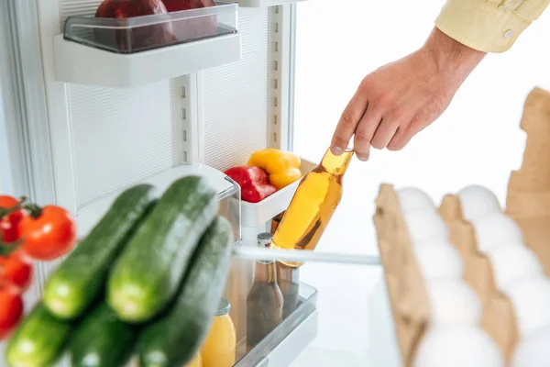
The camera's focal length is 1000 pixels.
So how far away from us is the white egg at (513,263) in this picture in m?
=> 0.9
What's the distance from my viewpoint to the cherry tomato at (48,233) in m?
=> 0.9
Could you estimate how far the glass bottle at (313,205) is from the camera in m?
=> 1.4
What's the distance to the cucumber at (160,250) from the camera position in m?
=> 0.9
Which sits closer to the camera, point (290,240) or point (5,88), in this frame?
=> point (5,88)
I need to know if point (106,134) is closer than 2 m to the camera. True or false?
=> True
